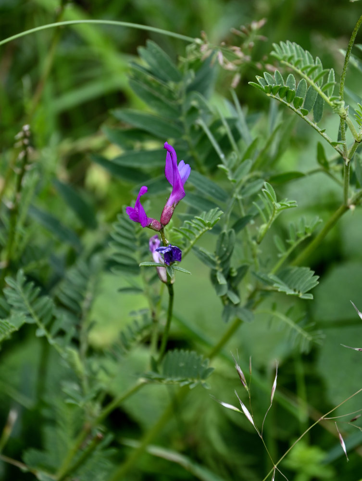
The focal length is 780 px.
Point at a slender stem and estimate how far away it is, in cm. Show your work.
Position in the image: (168, 322)
Edge pixels: (159, 362), (172, 285)
Apparent size = √((172 - 159)² + (362 - 285)²) = 78 px
Real size ≈ 2.0 cm
Distance = focal length × real size / apparent size = 780 × 2.0 / 78 = 20.0 cm
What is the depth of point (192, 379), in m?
0.205
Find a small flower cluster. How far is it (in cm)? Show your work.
Position in the image: (167, 212)
Edge pixels: (160, 279), (173, 147)
Apparent size = √((173 - 160)² + (279 - 147)²) = 133 px
Real size ≈ 3.0 cm
Distance = focal length × real size / apparent size = 780 × 3.0 / 133 = 17.6 cm
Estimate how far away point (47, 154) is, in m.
0.322
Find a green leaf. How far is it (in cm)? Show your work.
Position in the image: (149, 123)
Edge pixels: (112, 110), (182, 134)
Apparent size = √((182 - 112)² + (134 - 110)²) = 74 px
Real size ≈ 2.4 cm
Distance = focal length × real size / apparent size = 780 × 2.4 / 74 = 25.3 cm
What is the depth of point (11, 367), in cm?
30.6
